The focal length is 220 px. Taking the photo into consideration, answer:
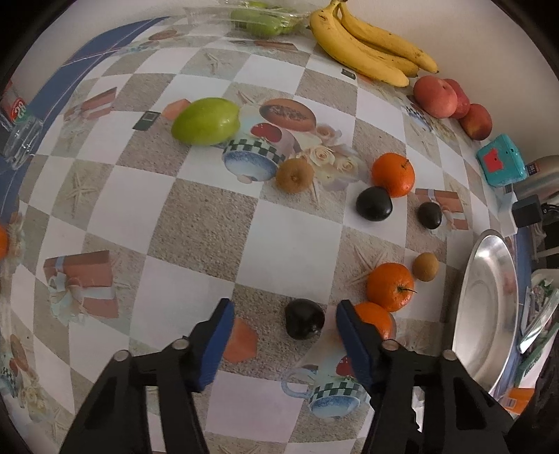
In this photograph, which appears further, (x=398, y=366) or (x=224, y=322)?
(x=224, y=322)

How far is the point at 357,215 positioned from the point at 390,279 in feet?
0.195

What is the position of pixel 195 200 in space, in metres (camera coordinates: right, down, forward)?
(-0.063, -0.033, 0.143)

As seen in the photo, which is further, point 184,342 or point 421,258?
point 421,258

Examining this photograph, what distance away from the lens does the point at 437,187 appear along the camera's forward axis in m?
0.197

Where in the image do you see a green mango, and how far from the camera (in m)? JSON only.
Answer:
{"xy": [206, 120], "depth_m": 0.124}

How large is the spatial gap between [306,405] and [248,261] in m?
0.118

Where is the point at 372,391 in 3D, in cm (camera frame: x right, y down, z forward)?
(3.5, 5.8, 6.5)

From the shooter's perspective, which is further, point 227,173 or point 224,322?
point 227,173

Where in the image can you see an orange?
(376, 320)

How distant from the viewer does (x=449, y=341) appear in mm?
153

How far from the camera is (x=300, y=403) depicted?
0.128 m

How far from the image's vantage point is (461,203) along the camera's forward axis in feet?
0.669

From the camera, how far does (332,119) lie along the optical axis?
18.1 centimetres

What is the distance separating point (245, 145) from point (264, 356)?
16.0 cm

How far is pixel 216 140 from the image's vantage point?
139 millimetres

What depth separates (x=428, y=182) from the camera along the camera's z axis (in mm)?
194

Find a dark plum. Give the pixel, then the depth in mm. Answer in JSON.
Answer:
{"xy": [303, 318], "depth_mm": 125}

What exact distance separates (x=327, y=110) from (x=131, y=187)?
0.633 ft

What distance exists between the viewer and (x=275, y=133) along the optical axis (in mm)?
166
